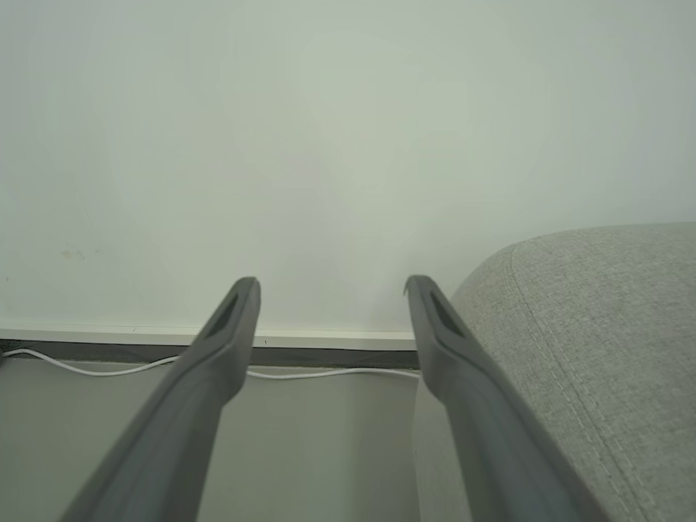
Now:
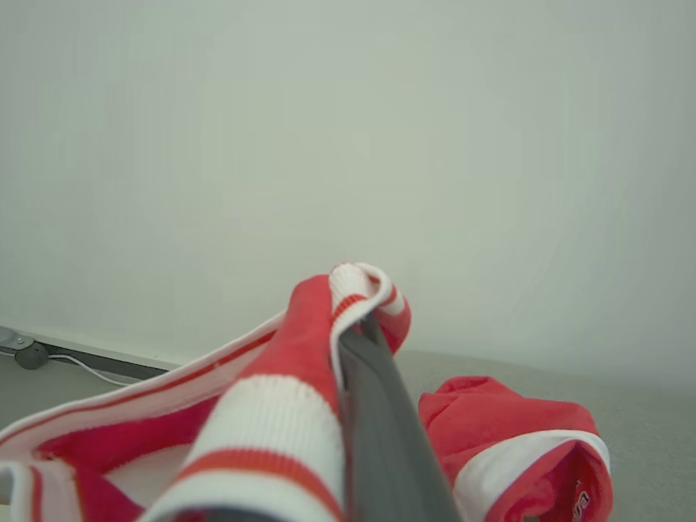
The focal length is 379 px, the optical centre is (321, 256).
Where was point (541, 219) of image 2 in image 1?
out of view
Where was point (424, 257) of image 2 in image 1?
[533, 72]
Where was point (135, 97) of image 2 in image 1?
out of view
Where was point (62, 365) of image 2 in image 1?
[23, 363]
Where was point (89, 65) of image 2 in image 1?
out of view
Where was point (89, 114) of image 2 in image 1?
out of view
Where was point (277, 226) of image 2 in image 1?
[261, 72]
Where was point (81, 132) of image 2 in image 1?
out of view
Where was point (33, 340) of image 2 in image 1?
out of view
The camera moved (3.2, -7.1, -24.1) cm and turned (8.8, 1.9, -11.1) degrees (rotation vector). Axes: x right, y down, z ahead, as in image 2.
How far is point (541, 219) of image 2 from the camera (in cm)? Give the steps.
In image 1: out of view, so can't triangulate
Estimated depth ≈ 52.6 cm
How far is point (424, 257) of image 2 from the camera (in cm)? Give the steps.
In image 1: (533, 72)
Lens distortion: small
Without the rotation = (533, 72) rotated by (-8.8, -1.9, 11.1) degrees = (530, 181)
Parallax in x = 530 − 424 = 106 px
Pixels from centre = 530 − 321 = 209 px
Depth = (focal length × move right − pixels from centre × move ahead) ÷ parallax = (379 × 3.2 − 209 × (-24.1)) ÷ 106 = (1212.8 − (-5036.9)) ÷ 106 = 6249.7 ÷ 106 = 59.0 cm
